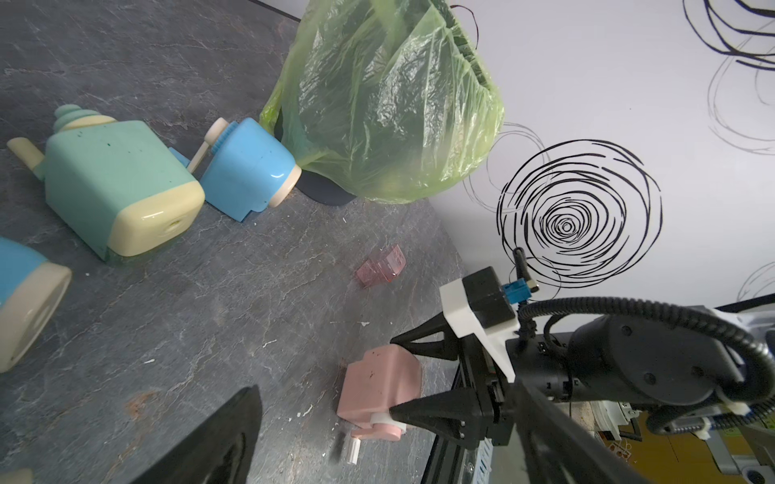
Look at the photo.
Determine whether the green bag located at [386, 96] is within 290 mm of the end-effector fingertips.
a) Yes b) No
a)
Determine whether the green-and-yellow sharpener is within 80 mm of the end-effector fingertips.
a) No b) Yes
a)
